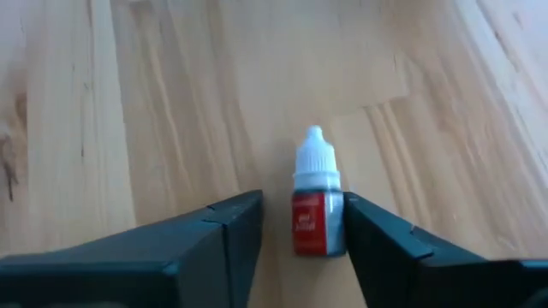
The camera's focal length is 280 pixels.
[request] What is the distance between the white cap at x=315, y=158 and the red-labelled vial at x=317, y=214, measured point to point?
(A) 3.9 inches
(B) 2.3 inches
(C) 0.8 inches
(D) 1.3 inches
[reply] C
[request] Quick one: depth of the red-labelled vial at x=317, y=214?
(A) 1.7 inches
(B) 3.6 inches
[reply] B
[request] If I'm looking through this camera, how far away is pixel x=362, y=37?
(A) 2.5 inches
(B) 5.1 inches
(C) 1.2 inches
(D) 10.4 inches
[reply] B
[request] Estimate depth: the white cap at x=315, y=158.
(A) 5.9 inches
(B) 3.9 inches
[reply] B
